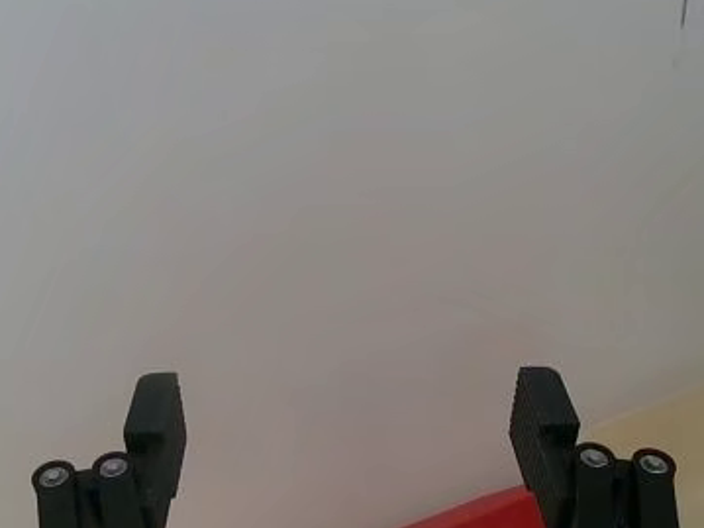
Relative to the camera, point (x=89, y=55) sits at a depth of 403 mm.
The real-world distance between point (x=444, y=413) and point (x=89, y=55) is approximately 314 mm.
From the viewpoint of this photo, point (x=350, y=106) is 457 mm away.
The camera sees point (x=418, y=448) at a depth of 523 mm.
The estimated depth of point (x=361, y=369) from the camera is 497 mm.
